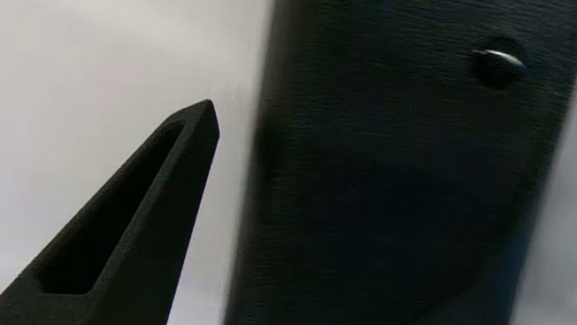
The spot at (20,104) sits 8.1 in from the camera.
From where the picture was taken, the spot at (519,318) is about 6.4 in away.
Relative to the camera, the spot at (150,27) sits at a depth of 7.3 in.
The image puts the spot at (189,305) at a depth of 7.9 in.
